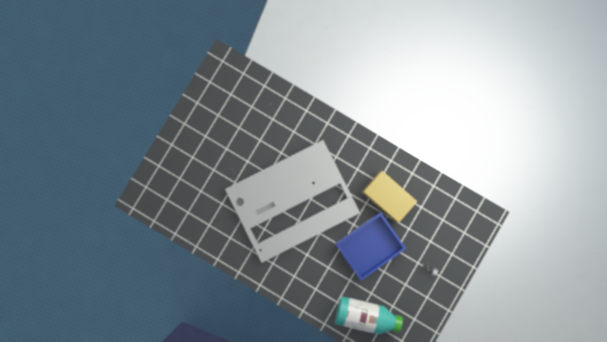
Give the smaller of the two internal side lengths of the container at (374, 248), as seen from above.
~7.5 centimetres.
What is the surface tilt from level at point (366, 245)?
~0 degrees.
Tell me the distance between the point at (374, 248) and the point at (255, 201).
~24.8 centimetres.
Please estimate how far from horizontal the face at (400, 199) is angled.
~0 degrees.
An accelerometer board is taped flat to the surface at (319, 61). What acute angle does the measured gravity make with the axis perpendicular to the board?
~0 degrees.
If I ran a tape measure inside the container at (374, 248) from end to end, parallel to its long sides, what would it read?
~9.7 centimetres.
